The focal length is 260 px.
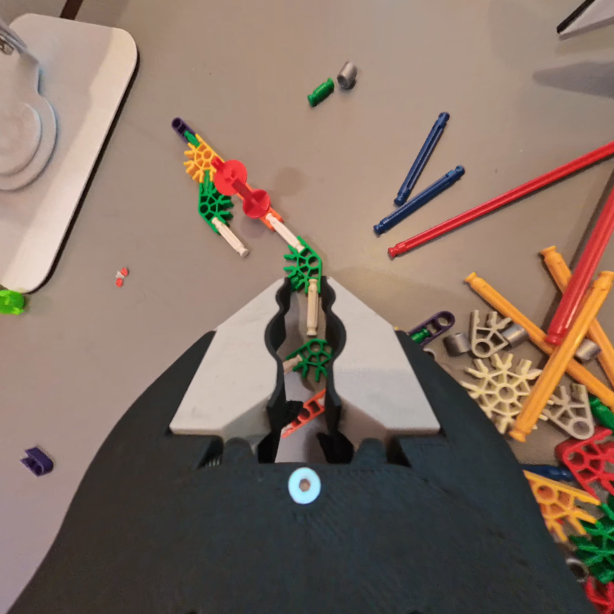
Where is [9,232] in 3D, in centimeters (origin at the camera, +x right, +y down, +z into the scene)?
(-24.8, -6.2, 21.5)

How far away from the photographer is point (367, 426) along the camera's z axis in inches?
2.56

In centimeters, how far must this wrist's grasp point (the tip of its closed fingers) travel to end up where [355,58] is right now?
14.6

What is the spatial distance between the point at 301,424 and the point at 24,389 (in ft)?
0.740

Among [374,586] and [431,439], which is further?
[431,439]

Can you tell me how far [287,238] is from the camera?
0.156 metres

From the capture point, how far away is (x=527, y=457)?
125 mm

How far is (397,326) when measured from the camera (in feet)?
0.473

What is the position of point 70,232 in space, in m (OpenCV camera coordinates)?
(-0.189, -0.059, 0.206)

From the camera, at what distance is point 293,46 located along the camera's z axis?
17.5 centimetres

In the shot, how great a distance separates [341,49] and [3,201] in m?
0.297

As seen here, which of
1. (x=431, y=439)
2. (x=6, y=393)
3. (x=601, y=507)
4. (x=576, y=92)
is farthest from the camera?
(x=6, y=393)

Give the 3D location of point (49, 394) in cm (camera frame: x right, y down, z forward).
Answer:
(-19.6, 6.7, 19.6)

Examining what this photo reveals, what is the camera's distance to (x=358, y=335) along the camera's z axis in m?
0.092

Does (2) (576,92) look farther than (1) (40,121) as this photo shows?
No

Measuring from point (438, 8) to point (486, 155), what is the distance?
0.324 ft

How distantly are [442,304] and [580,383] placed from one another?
0.229 feet

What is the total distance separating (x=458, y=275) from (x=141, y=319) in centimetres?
20.6

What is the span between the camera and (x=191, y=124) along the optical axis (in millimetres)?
188

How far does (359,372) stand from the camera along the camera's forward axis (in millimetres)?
78

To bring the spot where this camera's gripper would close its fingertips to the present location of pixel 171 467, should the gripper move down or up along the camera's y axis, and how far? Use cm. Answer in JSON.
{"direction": "down", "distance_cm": 5.0}

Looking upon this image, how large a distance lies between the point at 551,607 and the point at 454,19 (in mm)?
247

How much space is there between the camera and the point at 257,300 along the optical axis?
0.365ft

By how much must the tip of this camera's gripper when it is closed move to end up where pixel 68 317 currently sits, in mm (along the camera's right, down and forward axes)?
(-184, 23, 47)

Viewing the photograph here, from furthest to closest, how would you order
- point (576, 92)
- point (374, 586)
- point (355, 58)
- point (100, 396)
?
point (100, 396), point (355, 58), point (576, 92), point (374, 586)

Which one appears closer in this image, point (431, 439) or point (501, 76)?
point (431, 439)

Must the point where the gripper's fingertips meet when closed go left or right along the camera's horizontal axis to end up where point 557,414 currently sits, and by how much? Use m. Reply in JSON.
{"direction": "right", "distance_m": 0.115}
